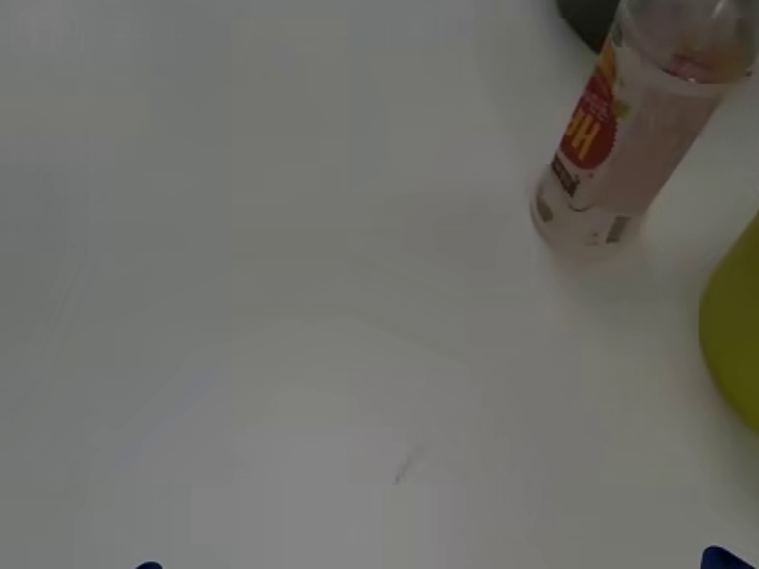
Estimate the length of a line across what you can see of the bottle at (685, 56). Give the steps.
Physical size: about 6.0 cm
Endpoints: (613, 21), (736, 82)
Size in the image = sqrt((736 - 613)^2 + (82 - 21)^2) = 137 px
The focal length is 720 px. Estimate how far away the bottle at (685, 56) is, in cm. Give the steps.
Depth = focal length * physical size / size in the image = 720 * 6.0 / 137 = 31.5 cm
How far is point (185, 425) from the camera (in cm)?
33.3
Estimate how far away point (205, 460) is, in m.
0.329
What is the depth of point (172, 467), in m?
0.324
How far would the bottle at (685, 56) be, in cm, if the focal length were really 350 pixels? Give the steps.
Depth = focal length * physical size / size in the image = 350 * 6.0 / 137 = 15.3 cm
